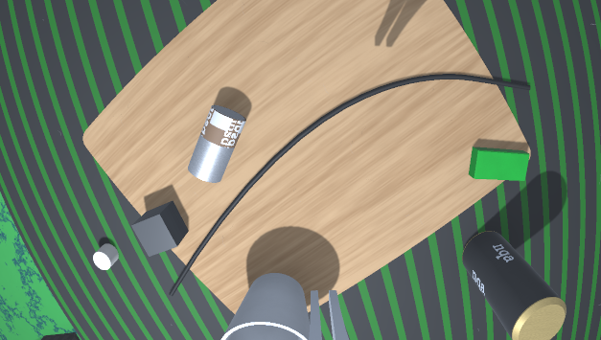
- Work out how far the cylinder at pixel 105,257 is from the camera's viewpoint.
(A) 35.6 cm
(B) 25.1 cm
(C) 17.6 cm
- (A) 35.6 cm
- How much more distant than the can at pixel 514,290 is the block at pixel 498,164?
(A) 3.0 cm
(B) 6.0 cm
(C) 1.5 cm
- (B) 6.0 cm
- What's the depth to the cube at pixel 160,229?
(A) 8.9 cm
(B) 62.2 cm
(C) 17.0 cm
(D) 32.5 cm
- (D) 32.5 cm
